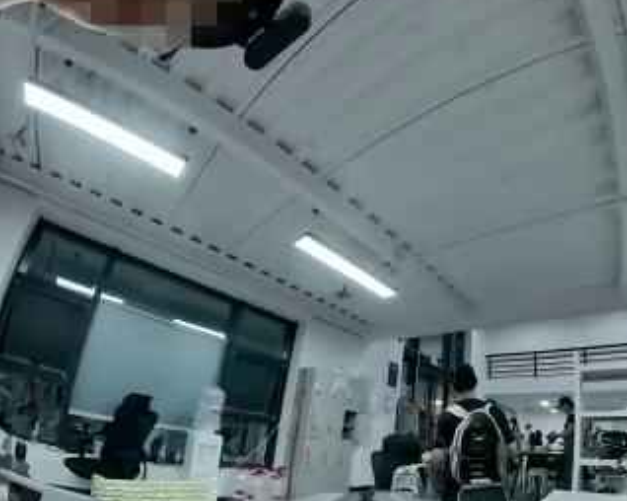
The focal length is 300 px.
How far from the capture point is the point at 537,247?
2334mm

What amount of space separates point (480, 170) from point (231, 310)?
11.270 ft

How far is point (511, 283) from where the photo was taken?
2.90 metres

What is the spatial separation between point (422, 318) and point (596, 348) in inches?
214.90

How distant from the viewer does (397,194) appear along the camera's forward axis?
7.686ft

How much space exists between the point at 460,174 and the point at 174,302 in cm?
347.4

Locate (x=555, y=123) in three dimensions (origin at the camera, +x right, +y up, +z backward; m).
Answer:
(1.345, 0.861, -1.452)

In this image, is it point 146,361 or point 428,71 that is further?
point 146,361

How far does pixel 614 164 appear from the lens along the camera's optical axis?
4.693ft

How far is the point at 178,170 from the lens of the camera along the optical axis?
2085 millimetres

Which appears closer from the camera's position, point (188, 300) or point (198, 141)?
point (198, 141)

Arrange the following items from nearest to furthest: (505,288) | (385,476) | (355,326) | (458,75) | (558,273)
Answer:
(458,75) < (385,476) < (558,273) < (505,288) < (355,326)

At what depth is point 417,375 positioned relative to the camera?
17.763 ft

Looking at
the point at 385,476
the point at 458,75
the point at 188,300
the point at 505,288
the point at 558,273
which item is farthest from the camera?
the point at 188,300

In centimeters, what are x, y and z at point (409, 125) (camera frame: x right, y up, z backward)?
(55.6, 79.8, -182.6)

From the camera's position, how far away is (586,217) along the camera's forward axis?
73.45 inches

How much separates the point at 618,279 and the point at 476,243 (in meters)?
1.75

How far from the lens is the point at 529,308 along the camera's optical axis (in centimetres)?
297.6

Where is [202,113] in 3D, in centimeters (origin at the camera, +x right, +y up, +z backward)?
(-70.6, 88.1, -192.9)

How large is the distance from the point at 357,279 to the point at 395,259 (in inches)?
15.88

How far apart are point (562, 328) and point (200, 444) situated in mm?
8214

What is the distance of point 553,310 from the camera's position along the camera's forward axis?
108.35 inches

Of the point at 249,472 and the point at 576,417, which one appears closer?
the point at 576,417
